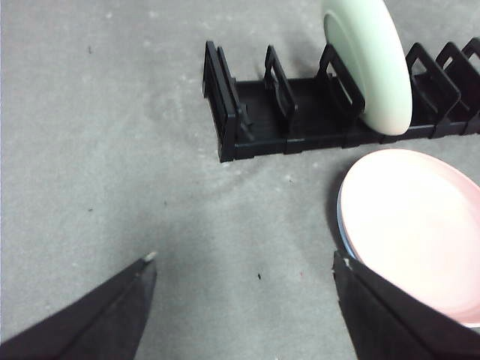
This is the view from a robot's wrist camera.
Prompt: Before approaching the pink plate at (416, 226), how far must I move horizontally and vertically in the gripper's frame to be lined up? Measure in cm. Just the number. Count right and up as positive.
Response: [19.2, -11.3]

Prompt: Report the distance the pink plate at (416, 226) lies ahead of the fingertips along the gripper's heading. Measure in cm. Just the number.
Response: 24.0

